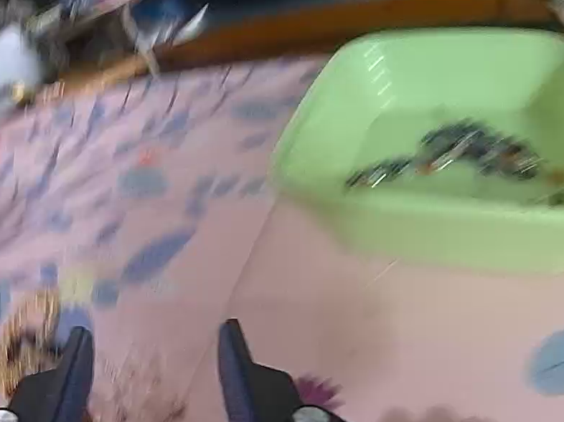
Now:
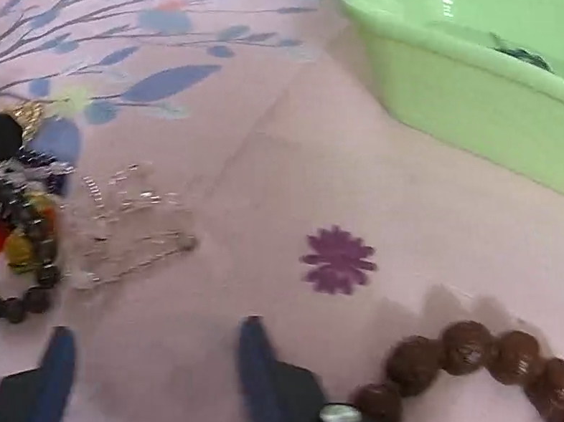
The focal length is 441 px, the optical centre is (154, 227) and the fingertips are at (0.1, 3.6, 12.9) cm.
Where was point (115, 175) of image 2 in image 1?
[126, 359]
